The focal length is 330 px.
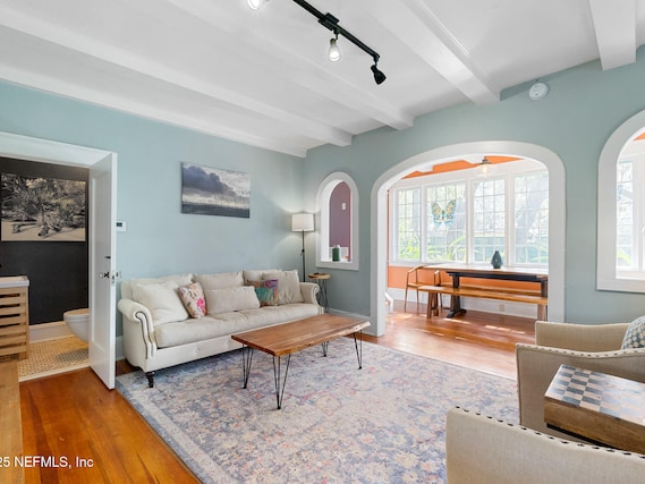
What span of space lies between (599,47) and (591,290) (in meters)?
1.95

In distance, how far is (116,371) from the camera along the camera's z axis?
3264mm

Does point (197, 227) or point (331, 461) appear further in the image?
point (197, 227)

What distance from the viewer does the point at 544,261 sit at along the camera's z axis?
16.4 feet

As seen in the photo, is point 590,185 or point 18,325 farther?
point 18,325

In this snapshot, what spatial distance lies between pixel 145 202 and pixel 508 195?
5368mm

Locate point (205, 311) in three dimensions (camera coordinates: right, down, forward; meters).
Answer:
(-1.27, 0.75, 3.60)

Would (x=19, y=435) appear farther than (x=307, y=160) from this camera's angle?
No

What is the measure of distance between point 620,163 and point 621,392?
4.72m

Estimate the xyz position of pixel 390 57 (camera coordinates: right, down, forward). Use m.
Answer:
(0.57, -1.53, 2.70)

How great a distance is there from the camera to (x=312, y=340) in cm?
269

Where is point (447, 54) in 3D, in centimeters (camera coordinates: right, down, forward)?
(96, -143, 247)

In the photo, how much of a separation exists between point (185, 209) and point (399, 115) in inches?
110

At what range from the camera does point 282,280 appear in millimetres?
4336

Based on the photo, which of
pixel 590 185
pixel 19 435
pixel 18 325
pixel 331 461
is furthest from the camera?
pixel 18 325

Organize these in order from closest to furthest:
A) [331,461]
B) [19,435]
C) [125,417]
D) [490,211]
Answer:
[19,435] < [331,461] < [125,417] < [490,211]

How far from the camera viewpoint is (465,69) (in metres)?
2.69

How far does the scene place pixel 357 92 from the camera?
324 cm

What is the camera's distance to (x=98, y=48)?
2496 millimetres

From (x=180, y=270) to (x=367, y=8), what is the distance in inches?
132

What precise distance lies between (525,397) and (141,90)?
157 inches

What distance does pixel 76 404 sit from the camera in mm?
2544

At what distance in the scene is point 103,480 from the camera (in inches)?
68.7
